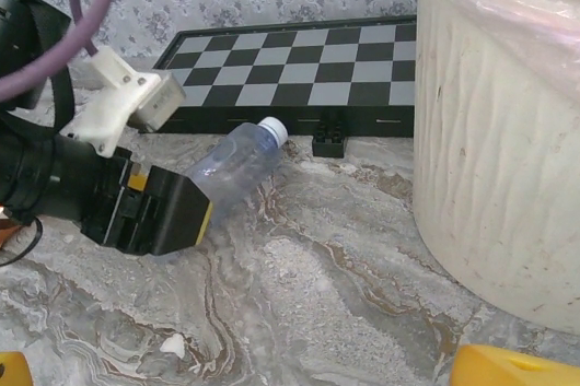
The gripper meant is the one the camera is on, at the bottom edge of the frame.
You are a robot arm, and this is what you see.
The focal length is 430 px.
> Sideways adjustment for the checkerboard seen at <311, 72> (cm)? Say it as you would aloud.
right eight centimetres
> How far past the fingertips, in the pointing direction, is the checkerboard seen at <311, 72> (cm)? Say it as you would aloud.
forty-three centimetres
